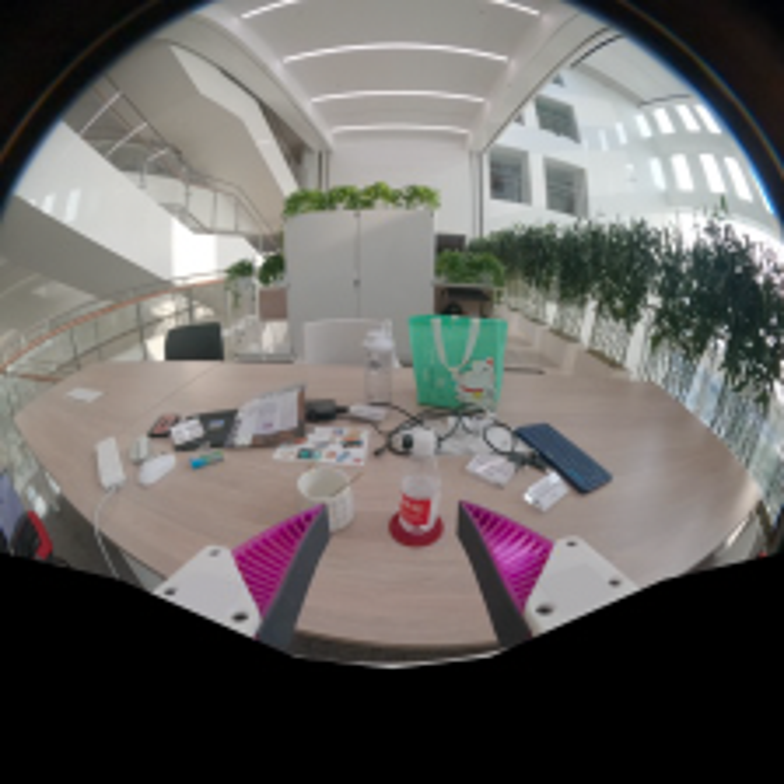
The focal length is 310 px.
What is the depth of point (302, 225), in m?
2.707
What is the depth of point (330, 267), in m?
2.876
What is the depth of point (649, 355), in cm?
200.8
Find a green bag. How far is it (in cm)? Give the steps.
Position in the image: (460, 362)
Opposite edges: (414, 362), (502, 362)
Apparent size = 502 - 414 = 88 px
True size ≈ 24.0 cm
Depth = focal length × true size / apparent size = 310 × 24.0 / 88 = 84.5 cm
